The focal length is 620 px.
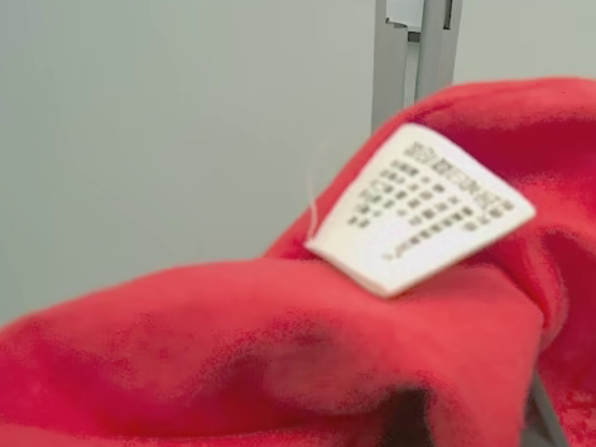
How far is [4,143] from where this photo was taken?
0.654 metres

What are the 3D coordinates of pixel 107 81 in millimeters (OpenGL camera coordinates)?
(-165, 126, -634)

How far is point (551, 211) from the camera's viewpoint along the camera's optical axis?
9.9cm

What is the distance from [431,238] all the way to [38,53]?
0.602 m

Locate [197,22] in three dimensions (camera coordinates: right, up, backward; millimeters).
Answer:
(-84, 178, -613)

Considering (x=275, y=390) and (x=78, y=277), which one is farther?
(x=78, y=277)

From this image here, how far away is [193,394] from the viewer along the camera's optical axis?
8.1cm

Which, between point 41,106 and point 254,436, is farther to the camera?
point 41,106

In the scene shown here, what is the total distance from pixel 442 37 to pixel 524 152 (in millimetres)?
563

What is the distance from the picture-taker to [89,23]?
61.1cm

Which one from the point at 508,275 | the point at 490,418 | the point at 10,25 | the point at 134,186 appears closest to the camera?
the point at 490,418

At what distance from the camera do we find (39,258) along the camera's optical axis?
70.8 centimetres

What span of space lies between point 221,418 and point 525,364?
4.1 centimetres

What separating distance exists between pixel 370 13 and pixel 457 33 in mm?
89

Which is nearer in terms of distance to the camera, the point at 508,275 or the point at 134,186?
the point at 508,275

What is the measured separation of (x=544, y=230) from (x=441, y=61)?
1.891 feet

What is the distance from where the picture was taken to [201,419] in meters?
0.082

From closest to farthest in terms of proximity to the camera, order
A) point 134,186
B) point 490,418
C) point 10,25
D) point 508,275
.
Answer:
point 490,418
point 508,275
point 10,25
point 134,186

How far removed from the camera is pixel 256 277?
85mm

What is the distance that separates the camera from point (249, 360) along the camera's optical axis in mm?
79

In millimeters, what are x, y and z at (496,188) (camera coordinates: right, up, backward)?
(29, 5, -89)

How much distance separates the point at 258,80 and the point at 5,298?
35.2 cm

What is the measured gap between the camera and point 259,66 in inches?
24.92
